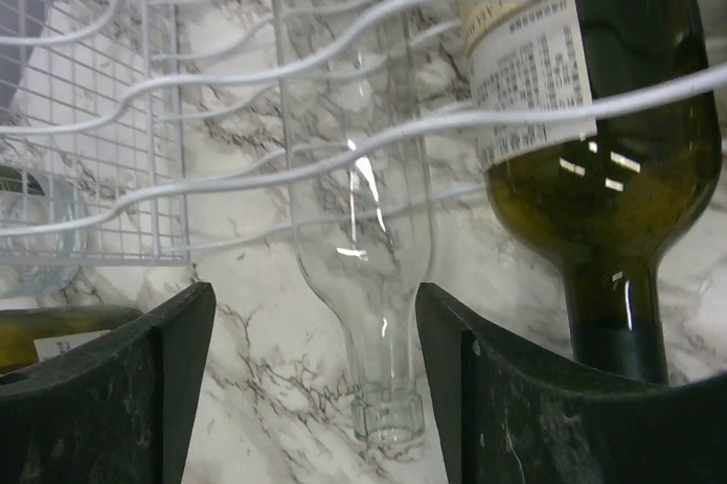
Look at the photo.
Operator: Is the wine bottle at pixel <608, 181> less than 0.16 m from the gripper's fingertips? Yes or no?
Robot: Yes
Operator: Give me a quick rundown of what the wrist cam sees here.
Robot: Several glass bottles and a white wire rack are on or over a white marble-patterned surface. A clear, empty-looking bottle lies between two dark gripper fingers, with a dark green labelled bottle to its right and part of another green one at the left edge. White coated wires run across the view above the bottles.
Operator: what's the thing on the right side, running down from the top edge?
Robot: dark green glass bottle with a label
